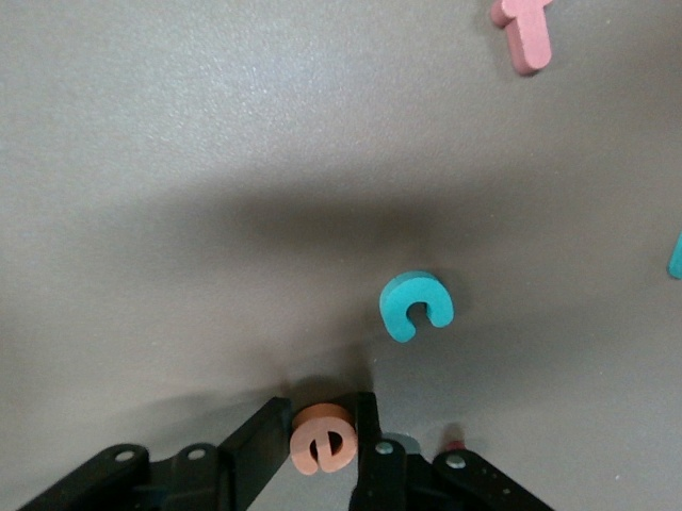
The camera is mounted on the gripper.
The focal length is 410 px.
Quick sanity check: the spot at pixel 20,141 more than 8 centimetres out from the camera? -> yes
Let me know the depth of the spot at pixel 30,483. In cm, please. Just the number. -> 15.1
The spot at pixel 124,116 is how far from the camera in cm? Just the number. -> 12.3
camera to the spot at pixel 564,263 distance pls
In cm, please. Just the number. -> 14.9
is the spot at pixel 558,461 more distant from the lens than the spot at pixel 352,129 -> yes
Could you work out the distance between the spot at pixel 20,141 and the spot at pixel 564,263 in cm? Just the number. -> 18.2
